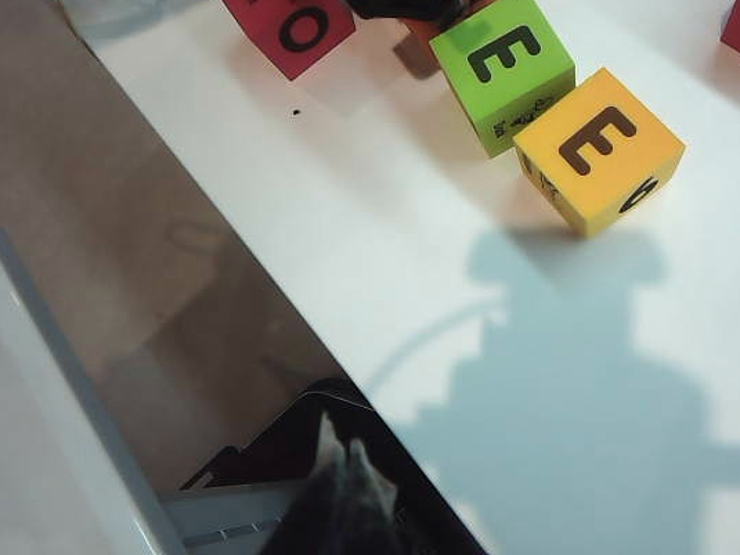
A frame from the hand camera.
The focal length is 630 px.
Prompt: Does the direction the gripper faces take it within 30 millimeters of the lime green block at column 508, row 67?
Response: no

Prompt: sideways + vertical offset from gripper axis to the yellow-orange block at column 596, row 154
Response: To line the gripper up with the yellow-orange block at column 596, row 154 in its own frame, it should move 87 millimeters to the right and 33 millimeters down.

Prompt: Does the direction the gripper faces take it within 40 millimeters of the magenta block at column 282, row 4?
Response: no

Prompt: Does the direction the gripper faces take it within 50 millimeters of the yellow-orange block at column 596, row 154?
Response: no

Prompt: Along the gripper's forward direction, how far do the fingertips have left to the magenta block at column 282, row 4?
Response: Still 278 millimeters.

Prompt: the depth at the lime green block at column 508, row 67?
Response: The lime green block at column 508, row 67 sits about 286 millimeters away.

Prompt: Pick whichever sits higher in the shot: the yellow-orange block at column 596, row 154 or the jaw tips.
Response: In the shot, the yellow-orange block at column 596, row 154 appears higher than the jaw tips.

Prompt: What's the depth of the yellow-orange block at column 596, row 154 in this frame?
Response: Somewhere near 266 millimeters.

